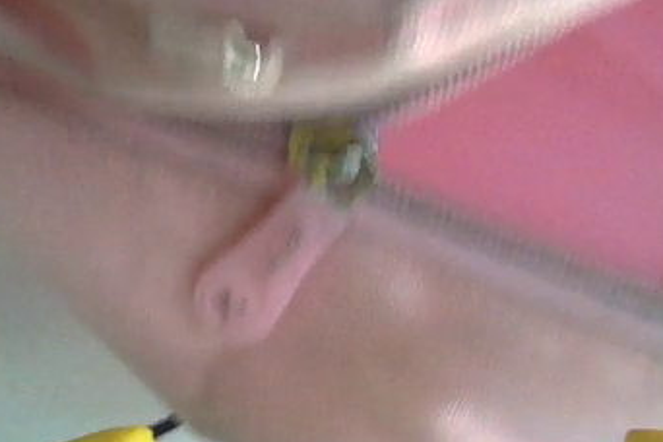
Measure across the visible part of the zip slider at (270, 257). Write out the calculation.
Physical size ~ 4.1 cm
Edge pixels: (222, 335), (353, 127)
Apparent size = sqrt((353 - 222)**2 + (335 - 127)**2) = 246 px
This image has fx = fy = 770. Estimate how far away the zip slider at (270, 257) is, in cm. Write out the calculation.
Depth = focal length * physical size / apparent size = 770 * 4.1 / 246 = 12.8 cm
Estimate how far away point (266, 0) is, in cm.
10.1
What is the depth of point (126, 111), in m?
0.120
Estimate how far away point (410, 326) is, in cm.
12.6
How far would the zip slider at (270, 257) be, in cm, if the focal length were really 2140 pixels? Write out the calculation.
Depth = focal length * physical size / apparent size = 2140 * 4.1 / 246 = 35.7 cm
